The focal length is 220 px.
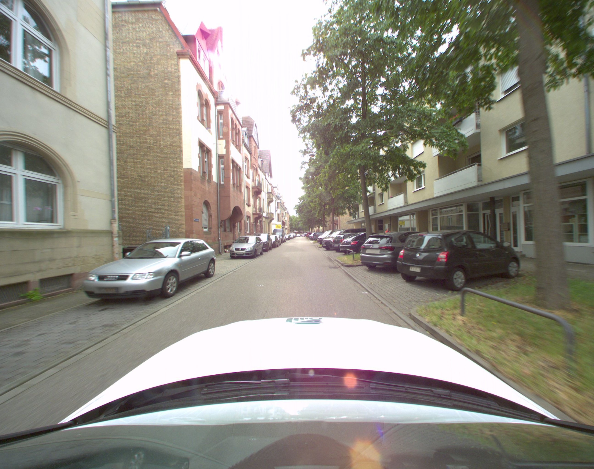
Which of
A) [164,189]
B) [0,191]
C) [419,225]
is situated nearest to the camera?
[0,191]

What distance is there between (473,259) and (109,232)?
432 inches

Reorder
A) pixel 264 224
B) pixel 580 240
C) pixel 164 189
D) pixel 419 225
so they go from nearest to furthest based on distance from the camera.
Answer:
pixel 580 240
pixel 164 189
pixel 419 225
pixel 264 224

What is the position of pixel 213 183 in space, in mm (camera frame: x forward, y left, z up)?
(16716, 6574, 3728)

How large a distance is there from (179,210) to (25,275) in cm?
858

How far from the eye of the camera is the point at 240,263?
11.6 m

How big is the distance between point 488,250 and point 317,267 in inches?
240

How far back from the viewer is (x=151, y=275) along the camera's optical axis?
513 cm

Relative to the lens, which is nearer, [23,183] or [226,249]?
[23,183]

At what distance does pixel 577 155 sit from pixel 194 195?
1734cm

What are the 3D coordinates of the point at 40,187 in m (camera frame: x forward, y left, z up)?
(6.03, 7.07, 1.22)

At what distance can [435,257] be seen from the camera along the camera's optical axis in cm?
558

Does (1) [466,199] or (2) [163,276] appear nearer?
(2) [163,276]

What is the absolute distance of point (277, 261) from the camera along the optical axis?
12.4m

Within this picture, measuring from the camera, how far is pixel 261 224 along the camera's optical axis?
120 feet

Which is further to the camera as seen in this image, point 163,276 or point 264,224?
point 264,224

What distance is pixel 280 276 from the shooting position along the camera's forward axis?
25.9ft

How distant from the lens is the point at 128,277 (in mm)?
4782

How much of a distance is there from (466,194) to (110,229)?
1530 cm

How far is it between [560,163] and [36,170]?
1537cm

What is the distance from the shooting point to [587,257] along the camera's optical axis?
300 inches

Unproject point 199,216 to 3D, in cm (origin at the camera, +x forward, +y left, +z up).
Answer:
(1420, 653, 105)

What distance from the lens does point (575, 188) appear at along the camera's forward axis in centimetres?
825
